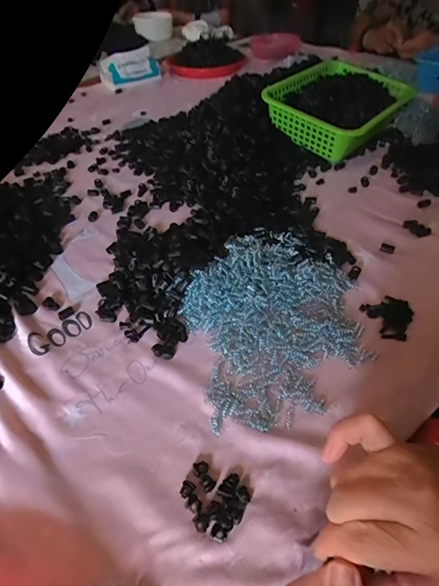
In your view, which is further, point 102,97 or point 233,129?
point 102,97

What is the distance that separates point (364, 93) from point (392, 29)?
19.17 inches

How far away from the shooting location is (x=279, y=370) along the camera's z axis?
0.431 meters

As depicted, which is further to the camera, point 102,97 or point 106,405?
point 102,97

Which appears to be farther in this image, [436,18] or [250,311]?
[436,18]

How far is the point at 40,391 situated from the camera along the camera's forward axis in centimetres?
42.2

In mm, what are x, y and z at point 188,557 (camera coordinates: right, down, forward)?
(-25, 215, 316)

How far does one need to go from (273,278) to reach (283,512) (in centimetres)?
27.8

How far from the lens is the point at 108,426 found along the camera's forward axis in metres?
0.396

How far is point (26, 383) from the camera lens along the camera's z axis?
428 millimetres

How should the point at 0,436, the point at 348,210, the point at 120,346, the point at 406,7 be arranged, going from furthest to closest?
1. the point at 406,7
2. the point at 348,210
3. the point at 120,346
4. the point at 0,436

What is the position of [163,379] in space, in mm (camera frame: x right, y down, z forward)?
(-63, 97, 431)

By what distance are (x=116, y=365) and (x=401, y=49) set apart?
1151mm

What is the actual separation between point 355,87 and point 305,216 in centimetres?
31.9

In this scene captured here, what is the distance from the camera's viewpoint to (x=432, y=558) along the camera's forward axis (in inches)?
8.07

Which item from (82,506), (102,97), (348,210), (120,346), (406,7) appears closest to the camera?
(82,506)

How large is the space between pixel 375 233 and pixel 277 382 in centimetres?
30.6

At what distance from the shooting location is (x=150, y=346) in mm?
460

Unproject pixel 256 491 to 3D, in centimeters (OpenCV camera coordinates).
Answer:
(3.3, 17.8, 34.8)

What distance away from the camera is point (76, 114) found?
940mm

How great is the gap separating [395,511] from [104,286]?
42.1cm

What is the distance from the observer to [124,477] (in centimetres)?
36.1

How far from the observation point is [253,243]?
0.557 m
